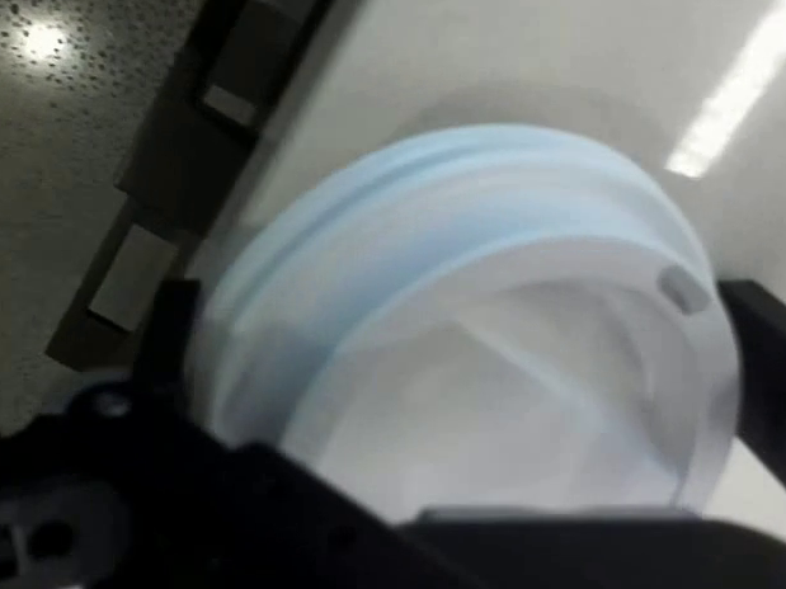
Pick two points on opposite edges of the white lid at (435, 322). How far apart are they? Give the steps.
True size ≈ 7.8 cm
Edge pixels: (196, 329), (728, 315)
Size in the image = √((728 - 196)² + (329 - 315)²) = 532 px
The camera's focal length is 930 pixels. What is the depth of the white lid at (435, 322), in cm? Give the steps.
Depth = focal length × true size / size in the image = 930 × 7.8 / 532 = 13.6 cm
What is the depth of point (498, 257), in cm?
12.4
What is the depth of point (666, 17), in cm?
14.9
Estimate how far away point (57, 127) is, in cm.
107.8
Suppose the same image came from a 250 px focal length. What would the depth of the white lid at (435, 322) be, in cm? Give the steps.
Depth = focal length × true size / size in the image = 250 × 7.8 / 532 = 3.7 cm
